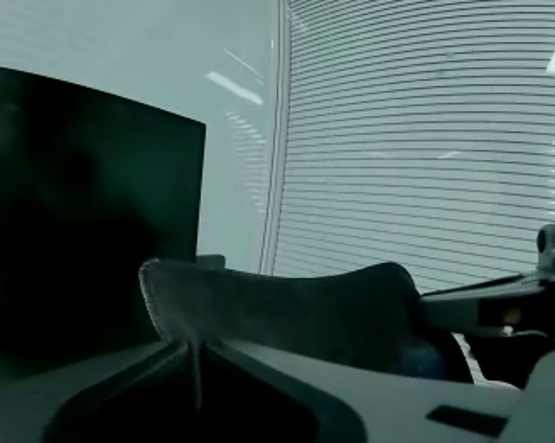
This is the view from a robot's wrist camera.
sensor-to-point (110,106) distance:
7.0 inches
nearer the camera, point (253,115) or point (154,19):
point (154,19)
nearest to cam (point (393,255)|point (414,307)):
point (414,307)
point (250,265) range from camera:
27.4 inches
